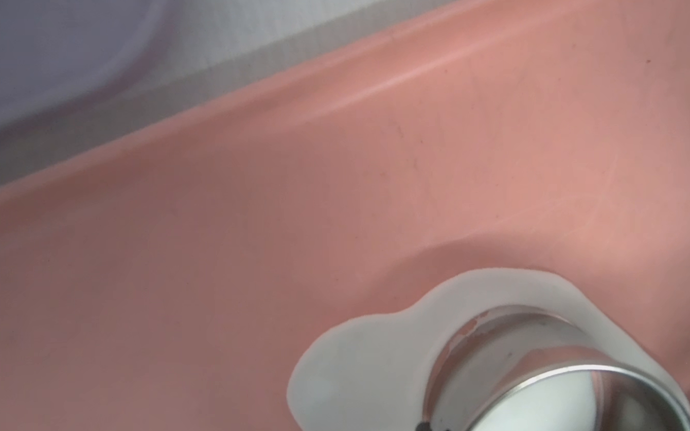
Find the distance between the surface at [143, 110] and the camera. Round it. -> 0.11 metres.
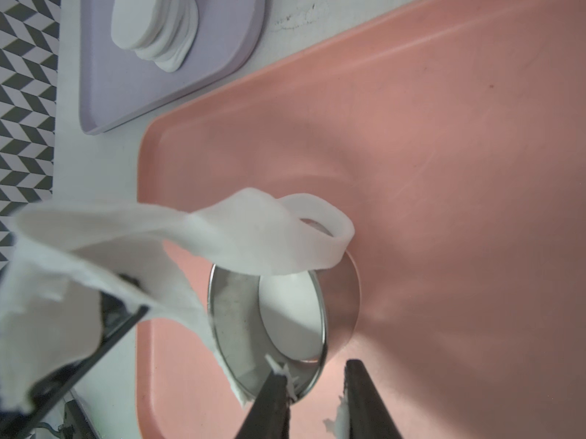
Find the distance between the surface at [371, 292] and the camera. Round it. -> 0.11 metres.
